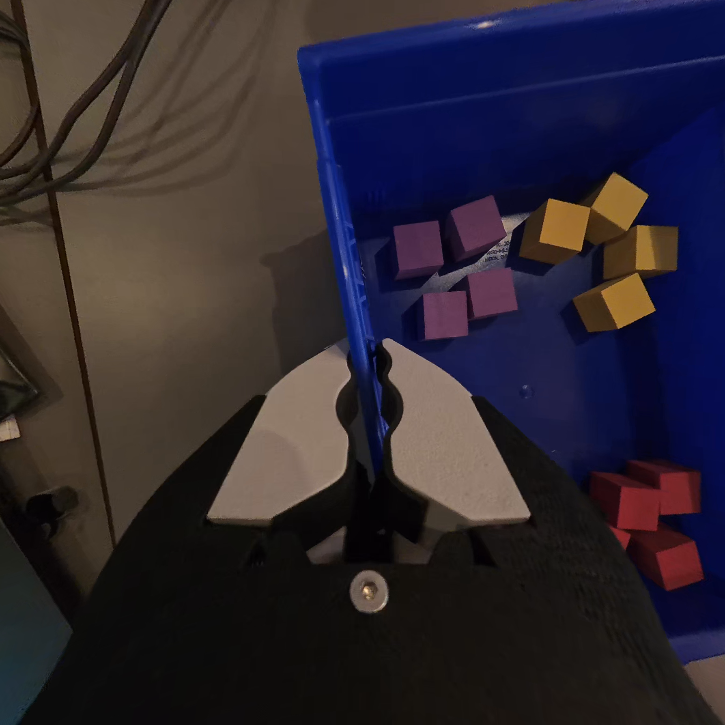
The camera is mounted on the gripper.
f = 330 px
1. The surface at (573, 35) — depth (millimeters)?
115 millimeters
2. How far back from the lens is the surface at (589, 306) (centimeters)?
20 centimeters
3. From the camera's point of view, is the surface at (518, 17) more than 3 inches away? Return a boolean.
true
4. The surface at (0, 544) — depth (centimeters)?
22 centimeters
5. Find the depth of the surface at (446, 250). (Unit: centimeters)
21 centimeters
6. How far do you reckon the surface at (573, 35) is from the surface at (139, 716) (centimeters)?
20 centimeters
